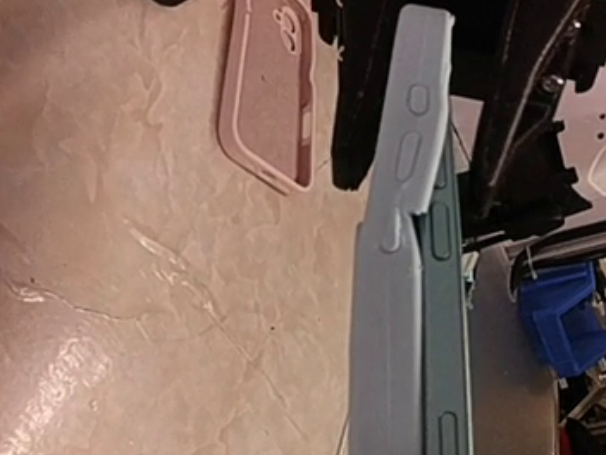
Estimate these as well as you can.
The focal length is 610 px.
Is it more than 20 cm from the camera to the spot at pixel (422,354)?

no

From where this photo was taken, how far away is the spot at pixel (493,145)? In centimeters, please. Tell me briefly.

Somewhere near 13.5 cm.

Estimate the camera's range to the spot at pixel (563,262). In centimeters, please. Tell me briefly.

Around 79.4 cm.

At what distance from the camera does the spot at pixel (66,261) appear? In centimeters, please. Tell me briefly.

Roughly 21.5 cm.

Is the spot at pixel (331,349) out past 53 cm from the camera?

no

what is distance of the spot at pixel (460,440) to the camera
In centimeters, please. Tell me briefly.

About 8.7 cm.

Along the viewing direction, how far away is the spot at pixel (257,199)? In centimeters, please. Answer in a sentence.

That's 33.6 cm.

